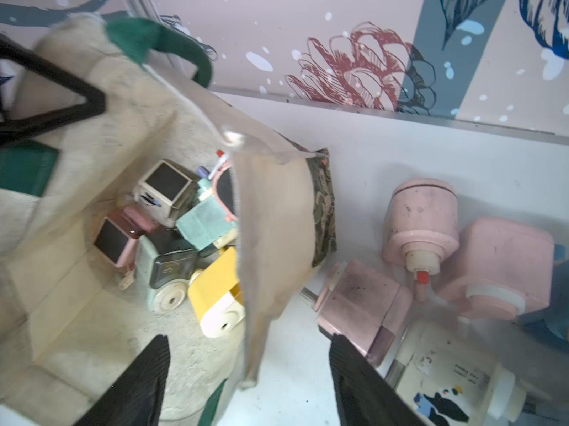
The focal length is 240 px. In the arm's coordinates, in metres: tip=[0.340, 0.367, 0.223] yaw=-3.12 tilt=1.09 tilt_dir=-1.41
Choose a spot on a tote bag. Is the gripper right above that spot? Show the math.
Tote bag: pixel (58, 295)
Going straight down, the gripper lands at: (297, 373)
Offset right in the image ≈ -0.246 m
Offset up in the image ≈ 0.062 m
Image right, in the arm's axes = (cos(yaw), sin(yaw)) = (cos(-3.12), sin(-3.12)) = (-1.000, -0.022)
Image up, in the arm's axes = (-sin(yaw), cos(yaw)) = (0.022, -1.000)
Move = offset right * image right + offset up * image up = -0.246 * (-1.000, -0.022) + 0.062 * (0.022, -1.000) = (0.247, -0.057) m
Goal = tip + move = (0.340, 0.367) + (0.247, -0.057) = (0.587, 0.310) m
Distance to move = sqrt(0.247^2 + (-0.057)^2) = 0.253 m
Lined up (within 0.02 m)? 0.253 >= 0.02, so no
